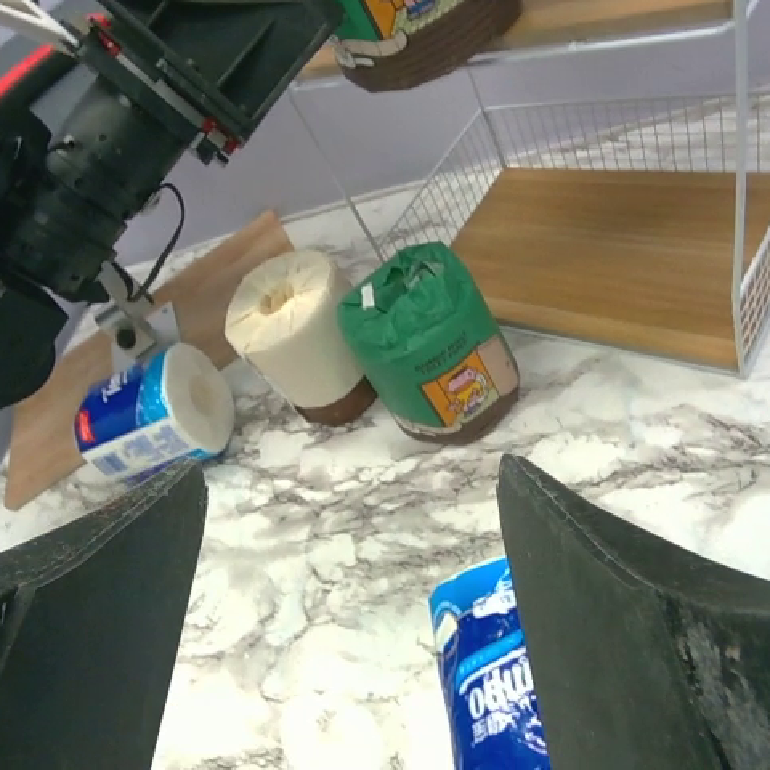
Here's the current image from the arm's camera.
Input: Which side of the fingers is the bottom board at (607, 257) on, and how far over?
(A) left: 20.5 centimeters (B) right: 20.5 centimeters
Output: B
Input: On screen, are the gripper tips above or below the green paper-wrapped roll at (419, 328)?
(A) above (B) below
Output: B
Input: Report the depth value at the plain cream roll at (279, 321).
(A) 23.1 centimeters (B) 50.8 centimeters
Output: B
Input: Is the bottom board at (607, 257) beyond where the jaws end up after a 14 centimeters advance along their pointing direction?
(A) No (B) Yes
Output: B
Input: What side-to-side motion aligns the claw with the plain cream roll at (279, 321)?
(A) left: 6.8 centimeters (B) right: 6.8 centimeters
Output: A
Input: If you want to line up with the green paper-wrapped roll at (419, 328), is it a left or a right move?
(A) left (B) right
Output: B
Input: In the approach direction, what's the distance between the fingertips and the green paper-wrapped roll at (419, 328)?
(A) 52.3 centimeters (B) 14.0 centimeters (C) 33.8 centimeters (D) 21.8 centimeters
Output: D
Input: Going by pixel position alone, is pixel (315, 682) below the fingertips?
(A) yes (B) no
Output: A
